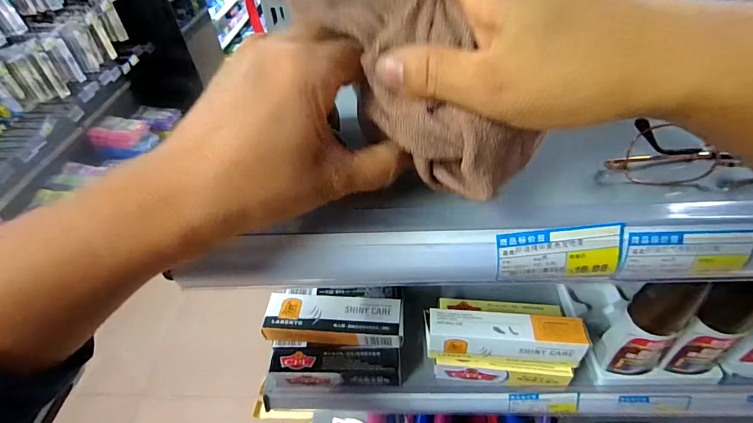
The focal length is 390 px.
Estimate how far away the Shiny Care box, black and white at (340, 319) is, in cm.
40.7
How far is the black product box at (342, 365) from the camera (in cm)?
40.2
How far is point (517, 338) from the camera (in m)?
0.356
